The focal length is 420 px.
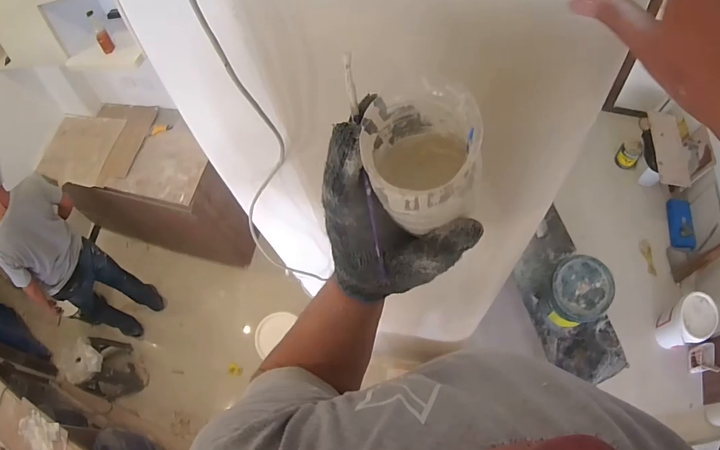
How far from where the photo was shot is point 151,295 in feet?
7.775

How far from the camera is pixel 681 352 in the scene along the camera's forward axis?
171.5 centimetres

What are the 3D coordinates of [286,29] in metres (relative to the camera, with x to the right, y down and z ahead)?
(-0.071, -0.171, 0.338)

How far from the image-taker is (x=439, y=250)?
28.7 cm

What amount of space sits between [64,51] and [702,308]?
3.309 m

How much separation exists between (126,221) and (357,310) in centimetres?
238.2

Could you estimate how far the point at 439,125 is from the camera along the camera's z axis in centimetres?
30.6

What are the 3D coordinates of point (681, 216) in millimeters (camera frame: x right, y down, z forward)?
(2048, 22, 2076)

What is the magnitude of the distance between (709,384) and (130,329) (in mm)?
3580

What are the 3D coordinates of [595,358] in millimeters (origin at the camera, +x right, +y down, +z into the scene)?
(1049, 664, 1623)

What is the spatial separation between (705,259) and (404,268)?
2480 millimetres

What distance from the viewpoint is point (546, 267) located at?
1.833m

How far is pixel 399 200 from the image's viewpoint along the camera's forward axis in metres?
0.262

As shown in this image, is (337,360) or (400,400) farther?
(337,360)

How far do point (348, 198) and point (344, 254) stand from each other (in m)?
0.055

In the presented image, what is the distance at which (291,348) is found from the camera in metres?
0.421

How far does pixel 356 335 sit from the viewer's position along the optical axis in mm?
405

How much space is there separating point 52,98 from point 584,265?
10.482 ft

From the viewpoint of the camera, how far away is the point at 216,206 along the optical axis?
6.345 ft
